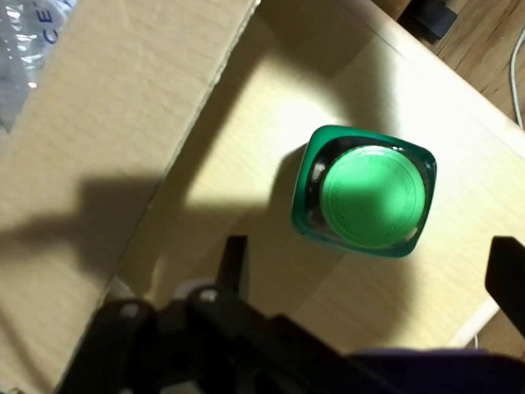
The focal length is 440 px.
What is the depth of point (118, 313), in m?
0.10
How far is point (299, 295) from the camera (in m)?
0.46
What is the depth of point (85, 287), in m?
0.19
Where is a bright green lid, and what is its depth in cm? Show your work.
Pixel: (373, 192)
Opposite edges: (321, 197), (425, 197)
Apparent size = 425 - 321 = 104 px
Real size ≈ 5.7 cm
Depth = focal length × real size / apparent size = 440 × 5.7 / 104 = 24.1 cm
